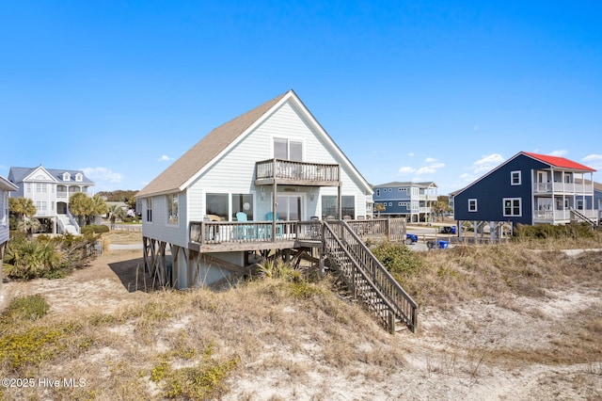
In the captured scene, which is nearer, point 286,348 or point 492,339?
point 286,348

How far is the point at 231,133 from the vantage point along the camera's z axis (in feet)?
63.0

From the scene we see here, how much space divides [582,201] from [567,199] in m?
4.60

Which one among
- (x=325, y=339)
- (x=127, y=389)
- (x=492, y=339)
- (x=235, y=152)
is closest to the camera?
(x=127, y=389)

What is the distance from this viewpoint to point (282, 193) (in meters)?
19.3

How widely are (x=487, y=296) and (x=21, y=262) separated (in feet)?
86.1

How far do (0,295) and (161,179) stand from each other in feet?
32.5

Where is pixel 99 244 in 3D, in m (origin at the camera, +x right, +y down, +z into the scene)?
(-18.78, 4.07, 33.59)

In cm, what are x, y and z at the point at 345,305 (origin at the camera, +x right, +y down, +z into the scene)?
(145, 341, 1175)

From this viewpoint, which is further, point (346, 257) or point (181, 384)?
point (346, 257)

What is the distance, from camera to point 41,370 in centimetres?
716

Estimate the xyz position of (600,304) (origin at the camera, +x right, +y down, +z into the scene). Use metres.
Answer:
(12.55, 4.35, 15.12)

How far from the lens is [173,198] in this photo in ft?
61.1

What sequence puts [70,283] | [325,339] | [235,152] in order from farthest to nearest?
[70,283] > [235,152] > [325,339]

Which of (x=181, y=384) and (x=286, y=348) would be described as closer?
(x=181, y=384)

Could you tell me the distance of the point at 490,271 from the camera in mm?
18141

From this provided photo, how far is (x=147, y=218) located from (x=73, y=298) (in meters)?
7.36

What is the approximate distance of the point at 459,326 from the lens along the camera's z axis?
41.1 feet

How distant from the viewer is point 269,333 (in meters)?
9.52

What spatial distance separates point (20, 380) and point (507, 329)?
1358 cm

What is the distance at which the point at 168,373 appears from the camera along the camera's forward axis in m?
7.37

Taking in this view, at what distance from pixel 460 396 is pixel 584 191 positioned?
45868 mm

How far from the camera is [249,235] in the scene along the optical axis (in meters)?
16.2
